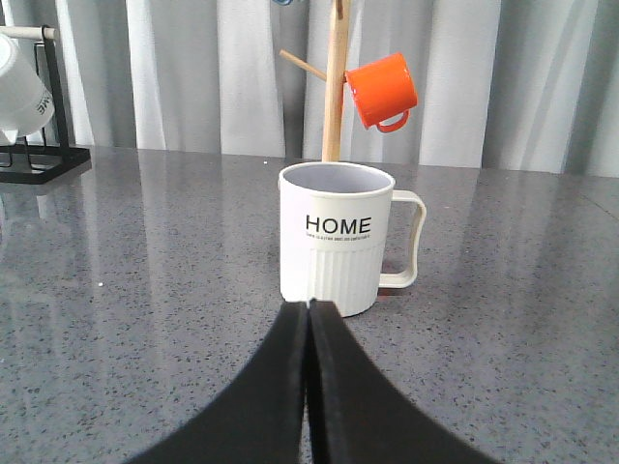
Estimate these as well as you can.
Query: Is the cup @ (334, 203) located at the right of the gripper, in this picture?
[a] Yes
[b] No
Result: [a] Yes
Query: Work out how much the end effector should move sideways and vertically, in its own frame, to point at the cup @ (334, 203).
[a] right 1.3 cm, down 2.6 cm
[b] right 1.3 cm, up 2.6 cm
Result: [a] right 1.3 cm, down 2.6 cm
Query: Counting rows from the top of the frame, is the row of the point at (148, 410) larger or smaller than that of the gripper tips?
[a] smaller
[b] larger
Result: [b] larger
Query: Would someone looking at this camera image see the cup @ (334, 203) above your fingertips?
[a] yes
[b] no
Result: [a] yes
